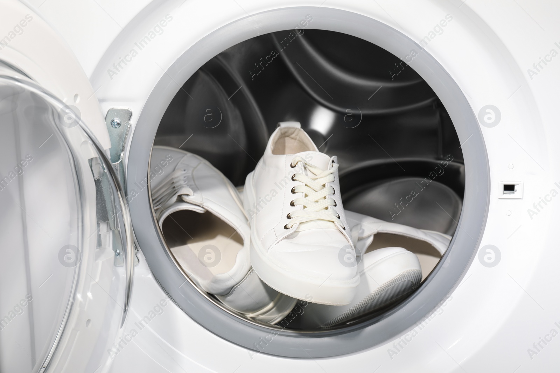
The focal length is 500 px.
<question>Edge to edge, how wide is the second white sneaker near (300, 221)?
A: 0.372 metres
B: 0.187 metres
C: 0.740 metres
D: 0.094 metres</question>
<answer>D</answer>
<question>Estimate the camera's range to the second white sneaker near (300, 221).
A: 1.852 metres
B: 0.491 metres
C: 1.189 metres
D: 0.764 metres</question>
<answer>B</answer>
